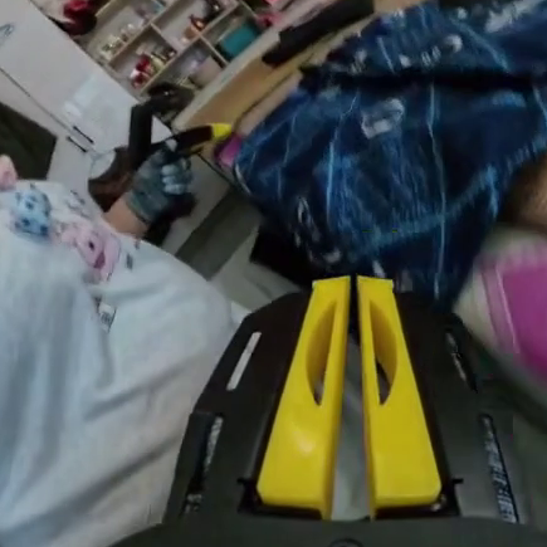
measured distance the surface at (x=365, y=237) to the surface at (x=430, y=93): 16.8 cm.
farther from lens, the surface at (x=86, y=87) or the surface at (x=459, y=194): The surface at (x=86, y=87).
distance from camera to the surface at (x=365, y=237): 29.1 cm.
more distant of the surface at (x=125, y=44) / the surface at (x=430, y=93): The surface at (x=125, y=44).
more distant of the surface at (x=97, y=102) / the surface at (x=468, y=284): The surface at (x=97, y=102).
